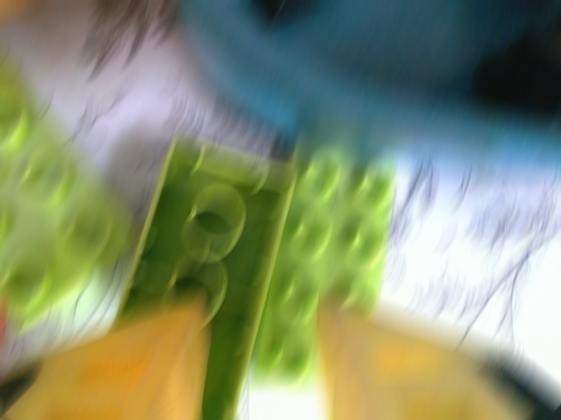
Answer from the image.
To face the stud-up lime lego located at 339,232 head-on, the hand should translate 2.2cm right and 0.5cm up.
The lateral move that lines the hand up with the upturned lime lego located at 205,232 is 1.4cm left.
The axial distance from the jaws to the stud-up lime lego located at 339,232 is 2.6cm.
